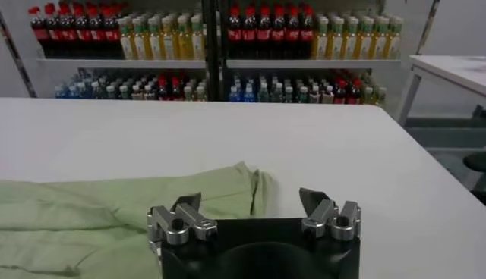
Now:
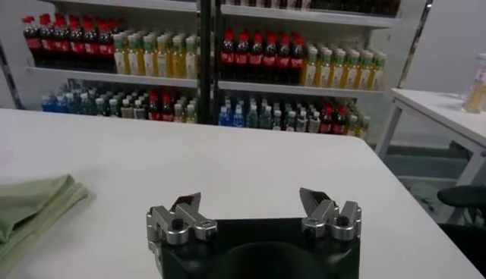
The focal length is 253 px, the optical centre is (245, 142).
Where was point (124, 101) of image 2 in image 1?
[134, 87]
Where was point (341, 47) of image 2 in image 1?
[353, 15]
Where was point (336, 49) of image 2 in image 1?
[348, 17]
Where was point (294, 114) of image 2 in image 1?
[306, 89]
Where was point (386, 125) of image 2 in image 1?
[404, 95]
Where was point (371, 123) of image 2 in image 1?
[388, 95]
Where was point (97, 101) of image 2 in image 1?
[108, 88]
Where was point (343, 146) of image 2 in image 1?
[360, 116]
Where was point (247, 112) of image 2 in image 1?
[258, 90]
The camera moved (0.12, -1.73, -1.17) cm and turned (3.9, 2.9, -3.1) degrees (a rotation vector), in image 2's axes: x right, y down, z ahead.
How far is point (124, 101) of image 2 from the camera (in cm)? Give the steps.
Match in image 1: (134, 87)
Lens distortion: small
With the camera's turn undone = (134, 87) rotated by (-3.9, -2.9, 3.1) degrees = (123, 97)
Shift in y = 97 - 101 = -4 px, too small to triangulate
Depth ≈ 137.4 cm
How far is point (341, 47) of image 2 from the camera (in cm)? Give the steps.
Match in image 1: (353, 15)
Lens distortion: small
With the camera's turn undone = (353, 15) rotated by (-3.9, -2.9, 3.1) degrees = (341, 43)
Shift in y = 43 - 47 = -4 px, too small to triangulate
Depth ≈ 137.7 cm
